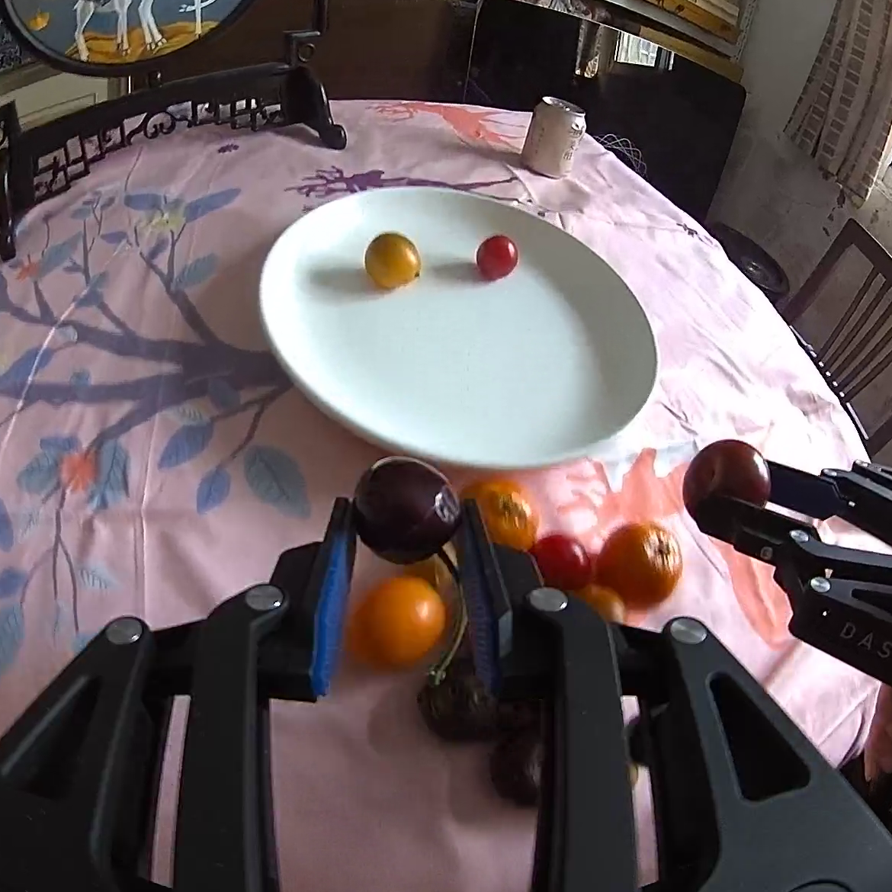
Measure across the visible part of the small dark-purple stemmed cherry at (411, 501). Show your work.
Actual span ≈ 2.5 cm
Edges: (367, 546), (440, 473)
Apparent span = √((440 - 367)² + (546 - 473)²) = 103 px
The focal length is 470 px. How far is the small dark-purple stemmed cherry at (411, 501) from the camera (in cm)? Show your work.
Depth = focal length × actual span / apparent span = 470 × 2.5 / 103 = 11.4 cm
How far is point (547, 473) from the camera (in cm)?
24.3
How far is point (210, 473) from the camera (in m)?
0.218
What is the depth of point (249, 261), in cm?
32.0
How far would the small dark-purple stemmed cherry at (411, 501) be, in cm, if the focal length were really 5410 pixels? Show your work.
Depth = focal length × actual span / apparent span = 5410 × 2.5 / 103 = 131.3 cm
